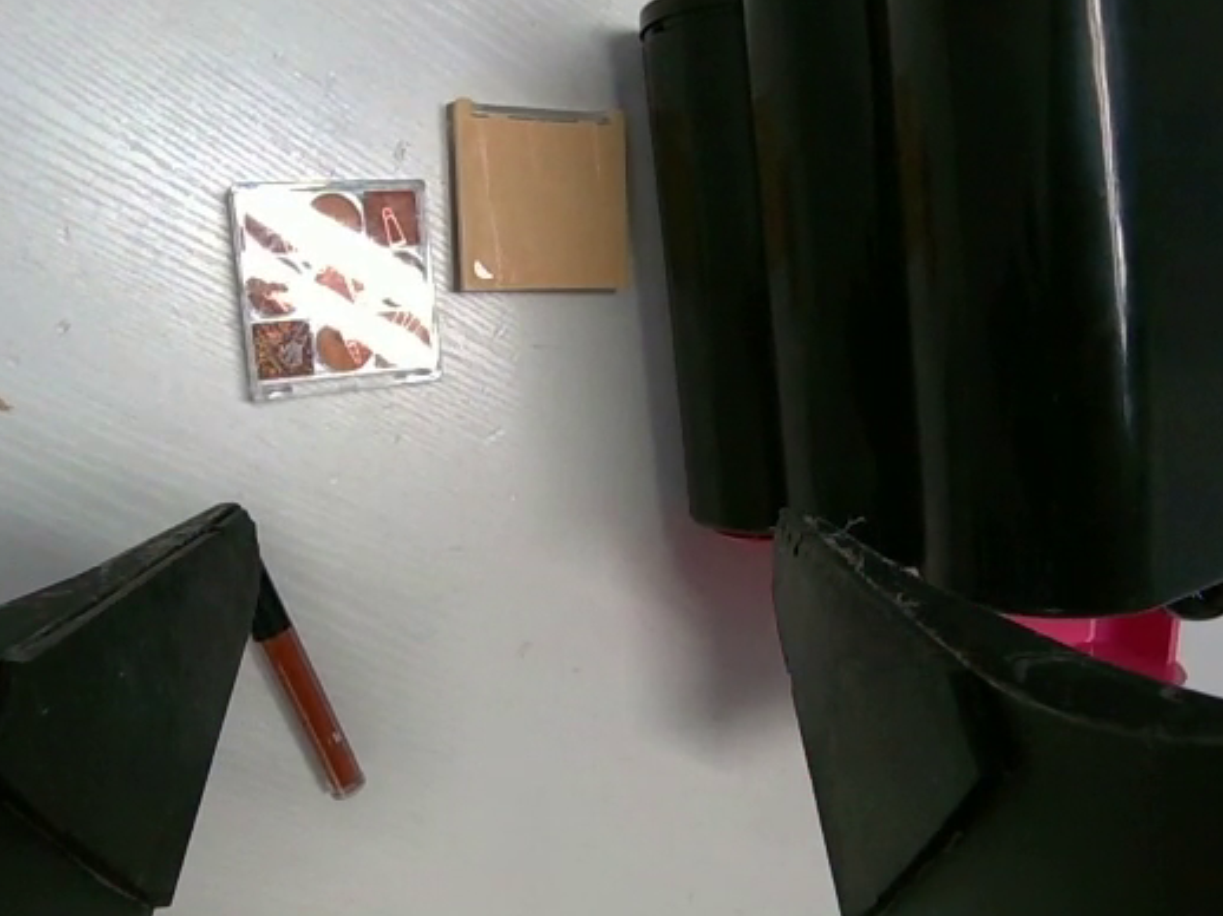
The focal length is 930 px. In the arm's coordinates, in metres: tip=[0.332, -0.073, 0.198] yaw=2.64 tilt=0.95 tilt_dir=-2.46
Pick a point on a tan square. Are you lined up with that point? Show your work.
Tan square: pixel (539, 173)
Going straight down, the gripper lands at: (278, 458)
Error right in the image ≈ 0.091 m
Error up in the image ≈ 0.102 m
Image right, in the arm's axes = (cos(yaw), sin(yaw)) = (cos(2.64), sin(2.64)) = (-0.877, 0.481)
Image up, in the arm's axes = (-sin(yaw), cos(yaw)) = (-0.481, -0.877)
Move = error right · image right + error up · image up = 0.091 · (-0.877, 0.481) + 0.102 · (-0.481, -0.877) = (-0.129, -0.046) m
New position = tip + move = (0.332, -0.073) + (-0.129, -0.046) = (0.203, -0.119) m
Distance to move = √((-0.129)² + (-0.046)²) = 0.137 m
Lined up (within 0.02 m)? 0.137 ≥ 0.02, so no
